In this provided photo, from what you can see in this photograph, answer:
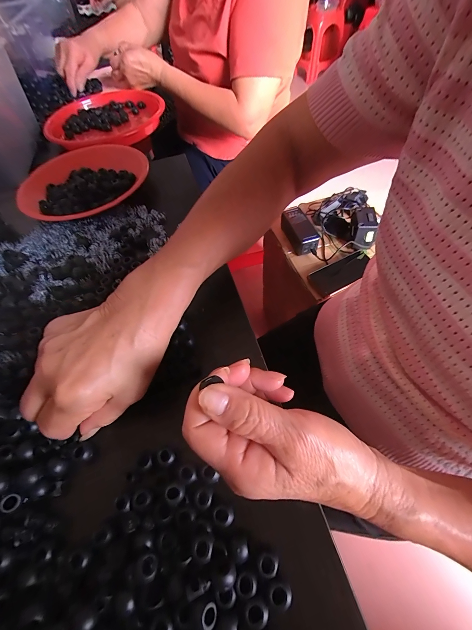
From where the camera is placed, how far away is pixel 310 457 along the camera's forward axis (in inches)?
5.53

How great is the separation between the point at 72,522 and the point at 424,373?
0.324 m

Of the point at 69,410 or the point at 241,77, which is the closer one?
the point at 69,410

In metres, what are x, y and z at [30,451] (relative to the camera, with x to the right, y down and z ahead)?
(-0.159, 0.106, 0.205)

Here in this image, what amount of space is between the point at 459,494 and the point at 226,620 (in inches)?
6.25

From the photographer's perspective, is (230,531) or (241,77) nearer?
(230,531)

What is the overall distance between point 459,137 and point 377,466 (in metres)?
0.227

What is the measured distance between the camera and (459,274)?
0.193 meters

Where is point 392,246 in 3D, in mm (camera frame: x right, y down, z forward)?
(143, -62, 242)

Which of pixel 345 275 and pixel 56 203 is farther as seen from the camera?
pixel 345 275

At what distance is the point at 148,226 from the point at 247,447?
31.5cm

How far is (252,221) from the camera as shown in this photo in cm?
25.9

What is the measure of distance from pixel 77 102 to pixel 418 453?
888 mm

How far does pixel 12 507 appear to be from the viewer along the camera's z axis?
7.31 inches

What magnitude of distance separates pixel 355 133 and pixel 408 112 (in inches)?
1.77

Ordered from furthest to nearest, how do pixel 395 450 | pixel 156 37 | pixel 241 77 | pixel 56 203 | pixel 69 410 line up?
pixel 156 37
pixel 241 77
pixel 56 203
pixel 395 450
pixel 69 410

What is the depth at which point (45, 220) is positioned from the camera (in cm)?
36.0

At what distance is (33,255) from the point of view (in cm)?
34.5

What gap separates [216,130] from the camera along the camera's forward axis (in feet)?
2.335

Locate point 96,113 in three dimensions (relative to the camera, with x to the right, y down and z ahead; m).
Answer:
(-0.303, -0.436, 0.573)

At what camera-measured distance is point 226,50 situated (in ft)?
2.018

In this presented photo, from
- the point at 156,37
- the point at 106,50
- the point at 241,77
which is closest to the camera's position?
the point at 241,77

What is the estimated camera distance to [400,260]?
9.21 inches
